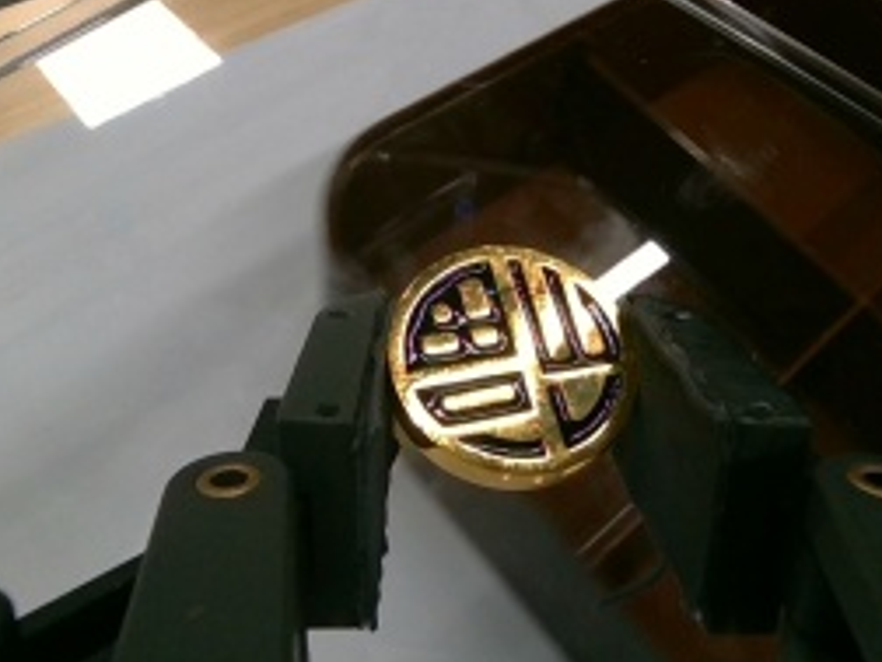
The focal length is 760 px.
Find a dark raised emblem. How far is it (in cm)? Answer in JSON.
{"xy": [505, 355], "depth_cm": 9.6}
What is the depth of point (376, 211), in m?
0.241
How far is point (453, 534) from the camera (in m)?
0.230
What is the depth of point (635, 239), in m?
0.282
